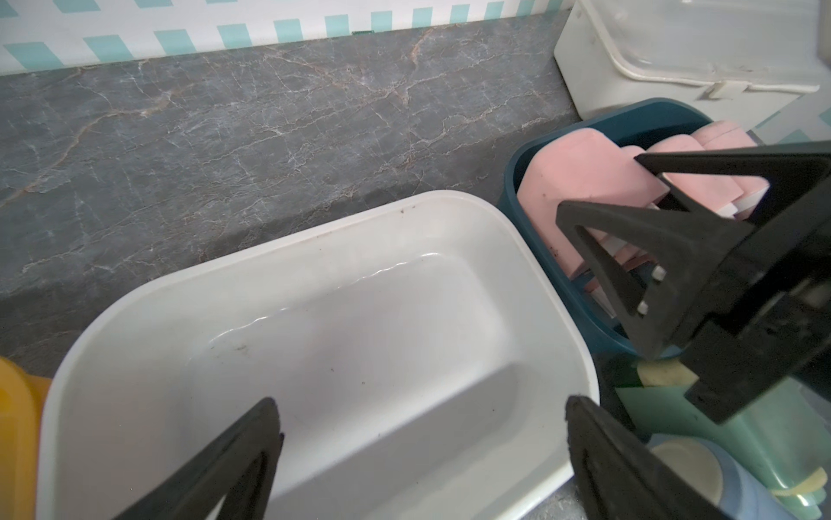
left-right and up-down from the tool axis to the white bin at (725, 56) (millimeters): right by 297; up by 120
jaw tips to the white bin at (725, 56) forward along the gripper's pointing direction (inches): 10.5
